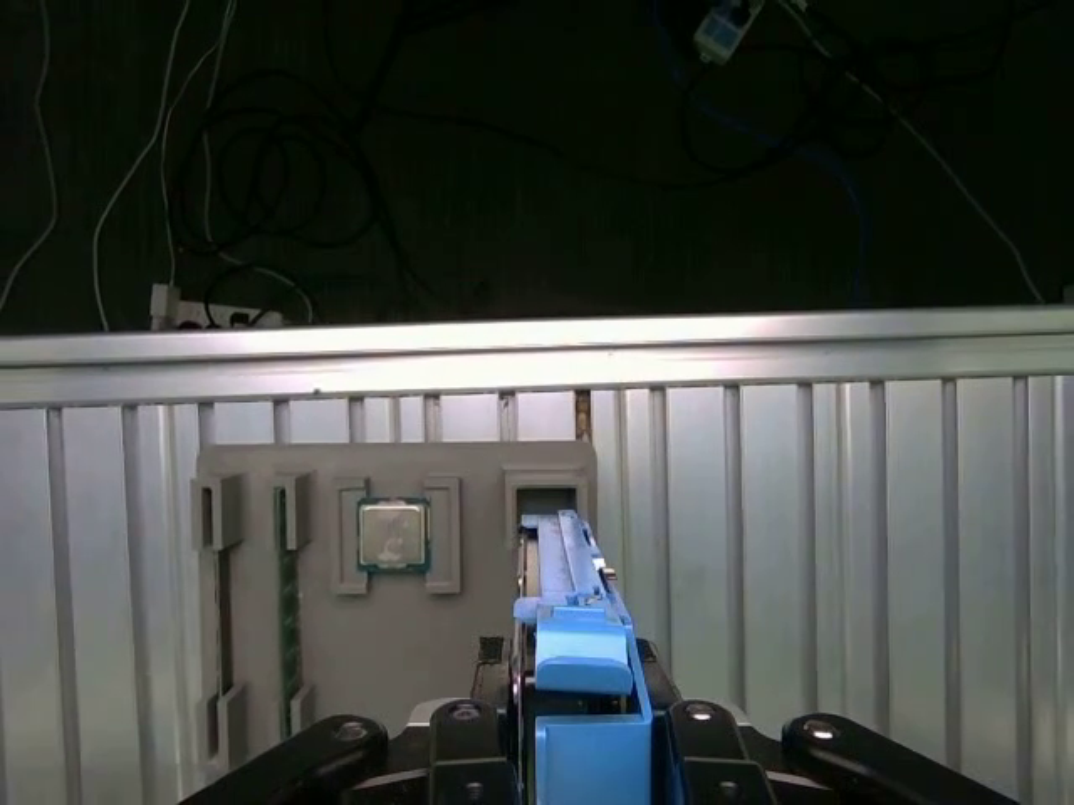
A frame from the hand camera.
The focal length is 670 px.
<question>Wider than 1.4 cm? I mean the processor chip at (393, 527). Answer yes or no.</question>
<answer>yes</answer>
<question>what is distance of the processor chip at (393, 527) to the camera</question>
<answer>about 328 mm</answer>
